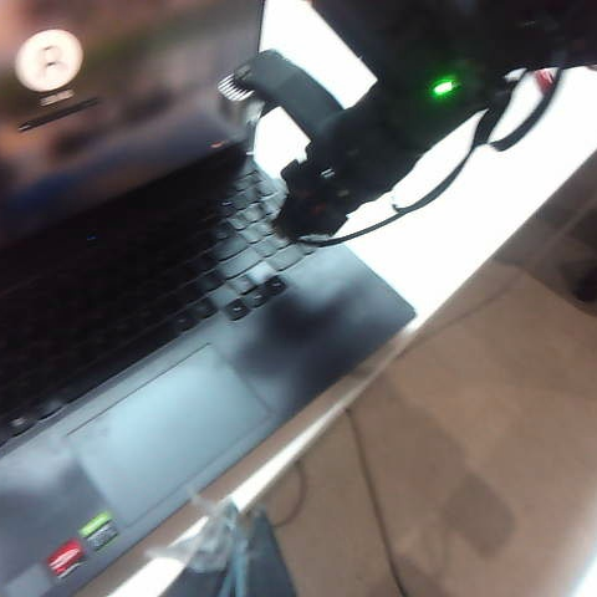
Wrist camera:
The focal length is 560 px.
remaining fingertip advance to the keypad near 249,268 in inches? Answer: 14.7 inches
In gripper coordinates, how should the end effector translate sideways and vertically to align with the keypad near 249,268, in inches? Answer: 1.4 inches to the left, 5.2 inches down
